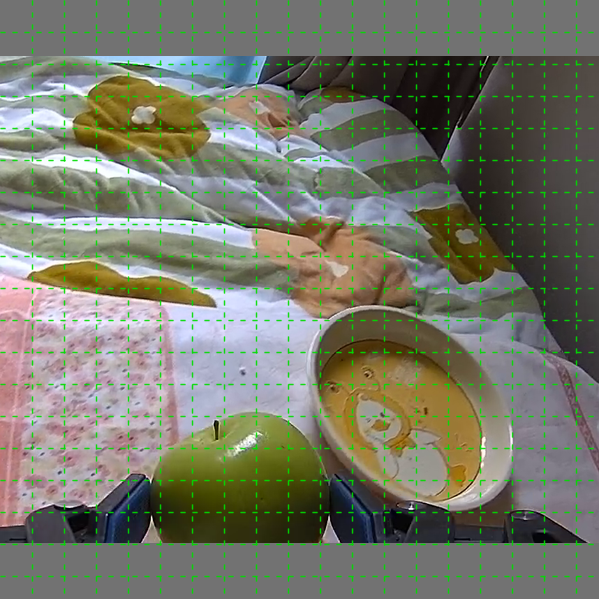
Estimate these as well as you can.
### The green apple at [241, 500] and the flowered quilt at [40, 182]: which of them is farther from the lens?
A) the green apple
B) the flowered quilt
B) the flowered quilt

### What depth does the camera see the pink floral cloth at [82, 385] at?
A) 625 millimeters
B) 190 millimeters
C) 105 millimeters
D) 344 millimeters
D) 344 millimeters

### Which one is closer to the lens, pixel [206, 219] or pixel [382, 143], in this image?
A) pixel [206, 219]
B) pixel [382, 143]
A) pixel [206, 219]

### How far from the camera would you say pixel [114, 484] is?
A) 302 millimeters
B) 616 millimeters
A) 302 millimeters

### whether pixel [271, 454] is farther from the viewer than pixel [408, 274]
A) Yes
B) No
B) No

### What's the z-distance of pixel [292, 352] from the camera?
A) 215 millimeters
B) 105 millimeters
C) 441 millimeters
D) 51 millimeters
C) 441 millimeters

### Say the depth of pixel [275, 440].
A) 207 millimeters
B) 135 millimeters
B) 135 millimeters

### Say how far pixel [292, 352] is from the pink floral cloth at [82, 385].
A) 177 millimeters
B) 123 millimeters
A) 177 millimeters

